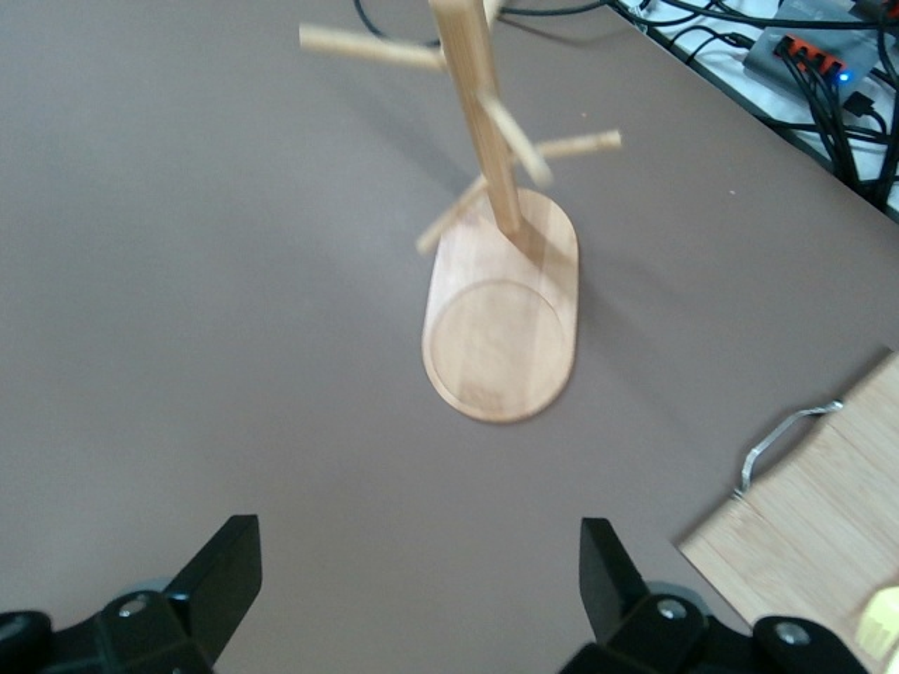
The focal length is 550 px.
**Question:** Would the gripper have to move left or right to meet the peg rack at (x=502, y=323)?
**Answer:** Hmm, right.

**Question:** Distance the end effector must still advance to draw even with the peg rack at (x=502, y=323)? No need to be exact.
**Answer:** The peg rack at (x=502, y=323) is 34 cm ahead.

